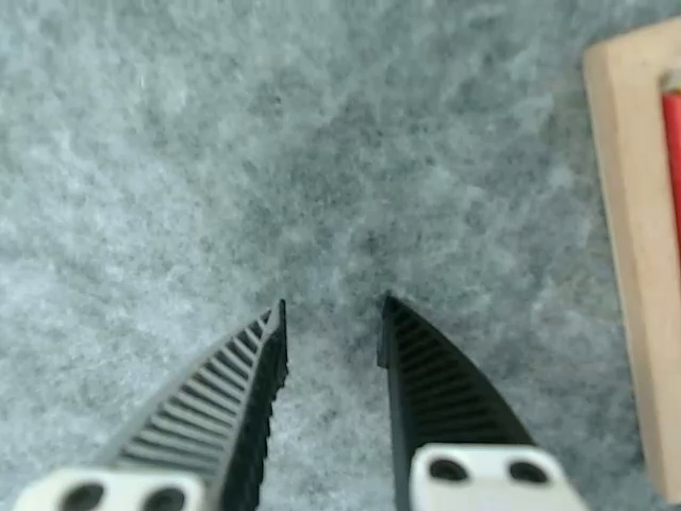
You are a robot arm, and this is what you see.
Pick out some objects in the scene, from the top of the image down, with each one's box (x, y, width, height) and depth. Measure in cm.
wooden tray: [585, 18, 96, 484]; 9.7 cm
red marker: [663, 70, 18, 181]; 9.8 cm

